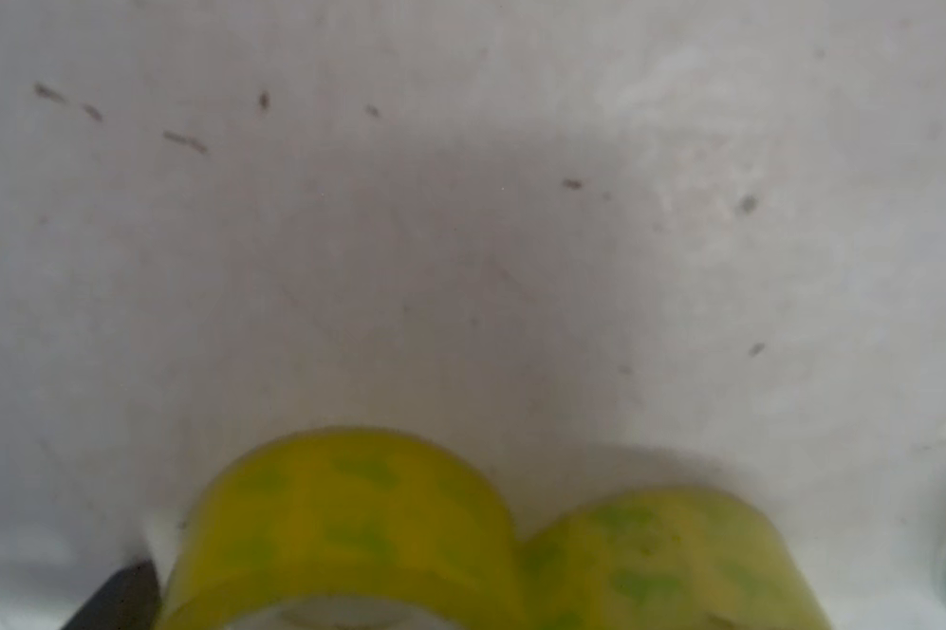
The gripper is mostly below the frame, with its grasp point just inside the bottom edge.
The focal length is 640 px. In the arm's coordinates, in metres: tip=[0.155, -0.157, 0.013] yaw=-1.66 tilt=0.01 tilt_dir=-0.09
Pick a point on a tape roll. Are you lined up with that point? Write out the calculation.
Tape roll: pixel (654, 572)
Going straight down, the gripper lands at: (390, 608)
Gap right in the picture ≈ 0.034 m
Gap up in the picture ≈ 0.017 m
Picture right, in the arm's axes = (cos(yaw), sin(yaw)) = (cos(-1.66), sin(-1.66)) = (-0.089, -0.996)
Picture up, in the arm's axes = (-sin(yaw), cos(yaw)) = (0.996, -0.089)
Move = gap right * picture right + gap up * picture up = 0.034 * (-0.089, -0.996) + 0.017 * (0.996, -0.089) = (0.014, -0.035) m
Goal = tip + move = (0.155, -0.157) + (0.014, -0.035) = (0.169, -0.192) m
Distance to move = sqrt(0.014^2 + (-0.035)^2) = 0.038 m
Lined up (within 0.02 m)? 0.038 >= 0.02, so no
